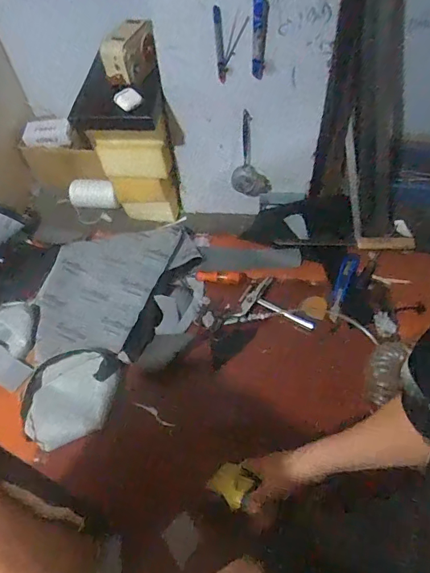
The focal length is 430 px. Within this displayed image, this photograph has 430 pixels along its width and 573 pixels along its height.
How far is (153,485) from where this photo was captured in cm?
74.9

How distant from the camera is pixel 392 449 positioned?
53.9 centimetres

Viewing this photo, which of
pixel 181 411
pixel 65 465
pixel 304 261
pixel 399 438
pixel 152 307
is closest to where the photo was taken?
pixel 399 438

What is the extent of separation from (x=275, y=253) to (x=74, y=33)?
0.697 metres

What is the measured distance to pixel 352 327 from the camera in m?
0.901

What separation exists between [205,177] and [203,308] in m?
0.318

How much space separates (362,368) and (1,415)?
2.418ft

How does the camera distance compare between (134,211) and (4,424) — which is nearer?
(4,424)

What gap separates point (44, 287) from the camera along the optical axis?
0.946 m

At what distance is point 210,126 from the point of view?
0.921 m

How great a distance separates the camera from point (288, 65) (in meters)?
0.836

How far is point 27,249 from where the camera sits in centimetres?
101.9

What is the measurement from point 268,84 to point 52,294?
0.636 m

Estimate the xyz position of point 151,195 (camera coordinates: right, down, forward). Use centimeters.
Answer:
(-15.3, -22.0, 103.0)

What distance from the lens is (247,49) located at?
2.600 ft

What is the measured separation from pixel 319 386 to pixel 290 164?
0.526 m

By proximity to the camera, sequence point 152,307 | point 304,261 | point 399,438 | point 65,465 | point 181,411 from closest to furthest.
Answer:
point 399,438 < point 65,465 < point 181,411 < point 152,307 < point 304,261

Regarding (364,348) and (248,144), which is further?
(248,144)

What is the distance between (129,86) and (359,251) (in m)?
0.641

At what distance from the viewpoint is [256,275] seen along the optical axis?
1007 millimetres

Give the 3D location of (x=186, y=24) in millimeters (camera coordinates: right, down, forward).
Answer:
(-55, -503, 818)

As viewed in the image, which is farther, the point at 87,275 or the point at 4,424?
the point at 87,275

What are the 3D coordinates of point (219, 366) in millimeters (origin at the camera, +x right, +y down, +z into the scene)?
(9, 166, 880)
